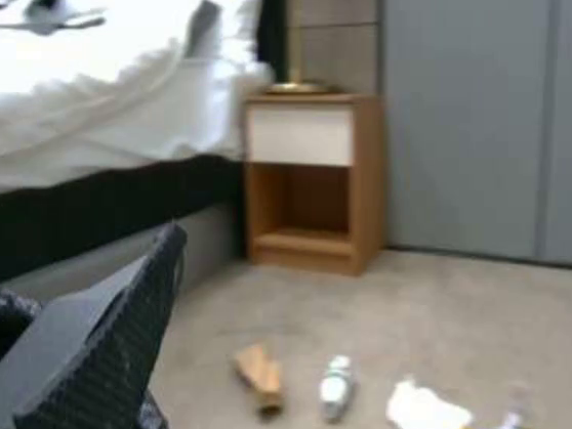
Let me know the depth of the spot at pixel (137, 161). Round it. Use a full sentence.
Along the camera's viewing axis, the spot at pixel (137, 161) is 129 centimetres out.
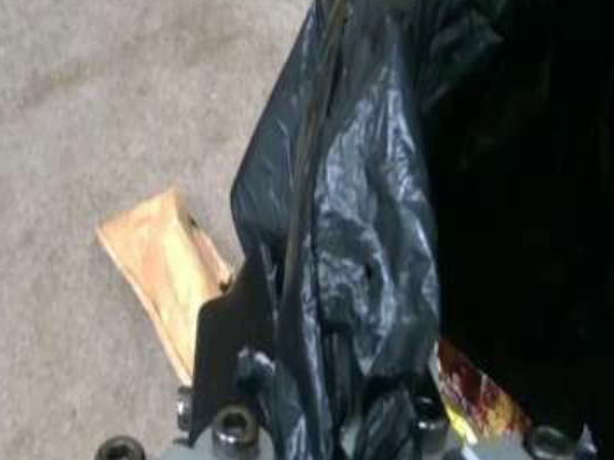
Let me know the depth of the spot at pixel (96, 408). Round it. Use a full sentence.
Along the camera's viewing axis, the spot at pixel (96, 408) is 40 centimetres out.
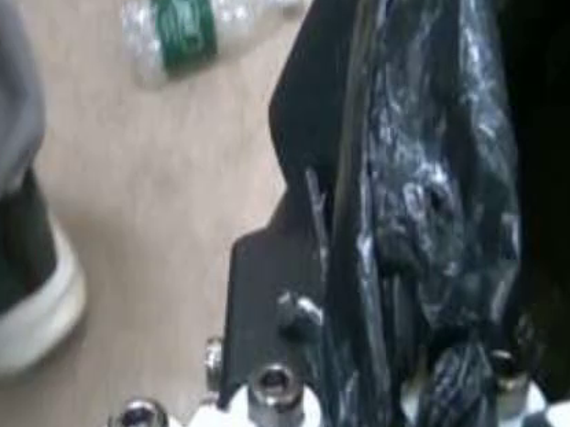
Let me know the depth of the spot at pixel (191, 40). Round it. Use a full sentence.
Along the camera's viewing axis, the spot at pixel (191, 40) is 63 centimetres out.
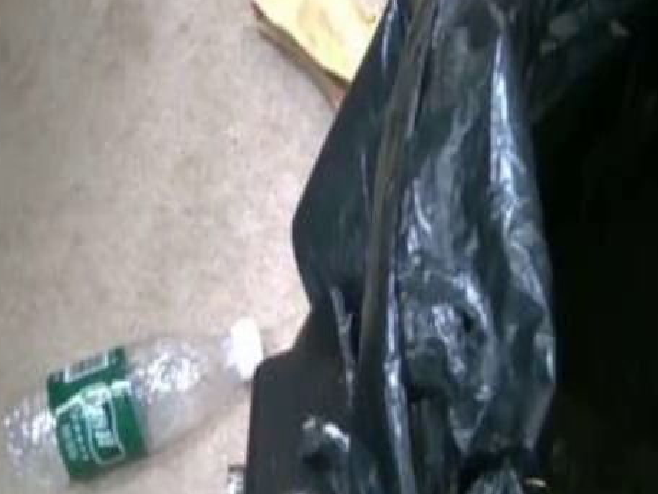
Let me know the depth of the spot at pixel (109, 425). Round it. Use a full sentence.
Along the camera's viewing axis, the spot at pixel (109, 425) is 44 centimetres out.
